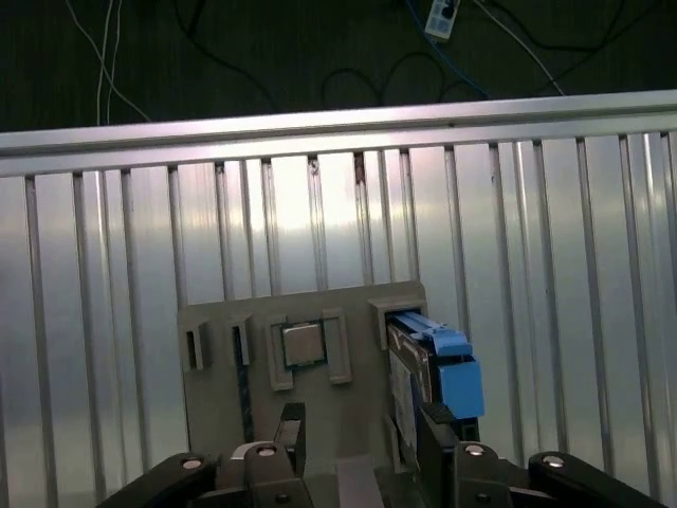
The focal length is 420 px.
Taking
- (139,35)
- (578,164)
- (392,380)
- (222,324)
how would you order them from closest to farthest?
(392,380) → (222,324) → (578,164) → (139,35)

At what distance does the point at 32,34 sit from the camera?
1179mm

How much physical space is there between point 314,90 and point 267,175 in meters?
0.928

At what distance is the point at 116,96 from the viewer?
3.868ft

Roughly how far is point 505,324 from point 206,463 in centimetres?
32.3

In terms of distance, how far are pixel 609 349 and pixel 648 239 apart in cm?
10.5

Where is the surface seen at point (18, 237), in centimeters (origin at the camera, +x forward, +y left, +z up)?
(35.1, 26.8, 1.8)

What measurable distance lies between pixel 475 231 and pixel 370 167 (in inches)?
4.23

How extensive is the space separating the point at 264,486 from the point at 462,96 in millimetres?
1309

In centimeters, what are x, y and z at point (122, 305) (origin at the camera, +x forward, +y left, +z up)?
(35.3, 18.1, -3.9)

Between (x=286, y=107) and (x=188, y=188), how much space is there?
3.010 ft

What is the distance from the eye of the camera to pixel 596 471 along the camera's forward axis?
105mm

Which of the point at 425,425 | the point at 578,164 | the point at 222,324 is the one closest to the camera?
the point at 425,425

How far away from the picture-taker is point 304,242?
36.1 cm

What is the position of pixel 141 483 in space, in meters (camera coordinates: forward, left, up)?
(0.094, 0.044, -0.051)

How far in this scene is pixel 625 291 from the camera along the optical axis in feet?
1.220

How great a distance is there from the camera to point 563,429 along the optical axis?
36.9cm

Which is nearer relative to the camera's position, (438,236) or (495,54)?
(438,236)

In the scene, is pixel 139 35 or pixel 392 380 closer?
pixel 392 380

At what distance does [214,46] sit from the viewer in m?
1.188

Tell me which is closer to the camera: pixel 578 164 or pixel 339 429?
pixel 339 429

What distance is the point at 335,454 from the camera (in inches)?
13.79

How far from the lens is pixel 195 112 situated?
3.885 ft
